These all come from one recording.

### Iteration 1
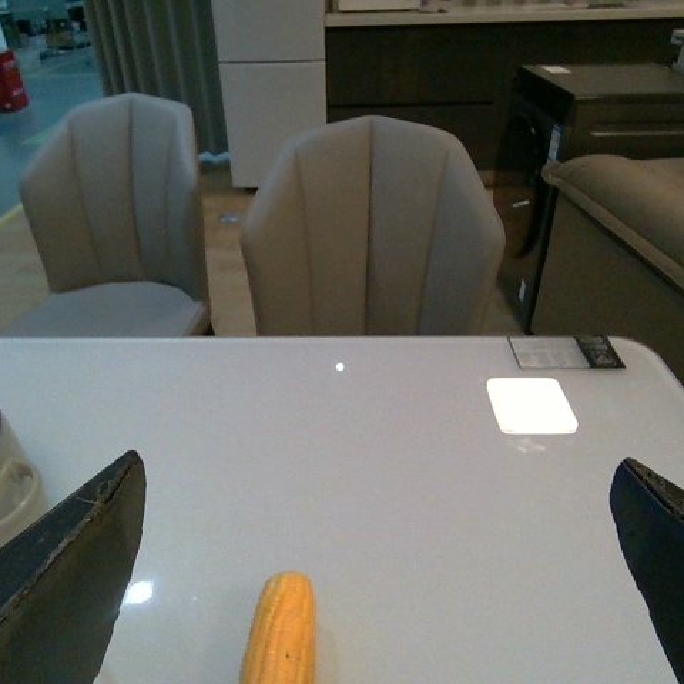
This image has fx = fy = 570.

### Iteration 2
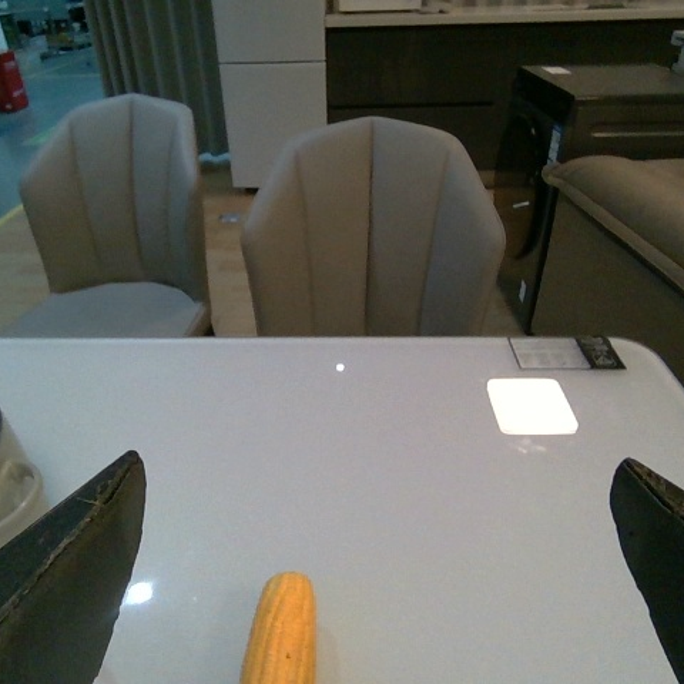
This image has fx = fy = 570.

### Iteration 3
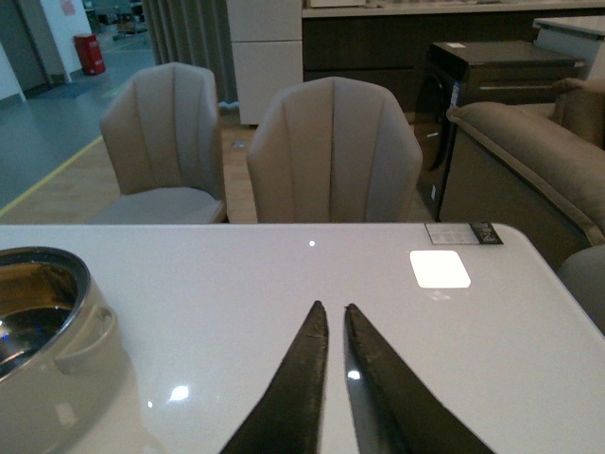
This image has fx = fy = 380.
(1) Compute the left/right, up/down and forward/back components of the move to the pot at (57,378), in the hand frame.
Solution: Left: 0.246 m, then down: 0.234 m, then forward: 0.164 m.
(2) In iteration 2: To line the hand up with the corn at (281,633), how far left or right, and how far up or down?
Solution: Left: 0.041 m, then down: 0.278 m.
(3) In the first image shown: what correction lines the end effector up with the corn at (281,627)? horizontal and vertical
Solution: Left: 0.041 m, then down: 0.278 m.
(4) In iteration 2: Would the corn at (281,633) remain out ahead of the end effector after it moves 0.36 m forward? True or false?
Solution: False.
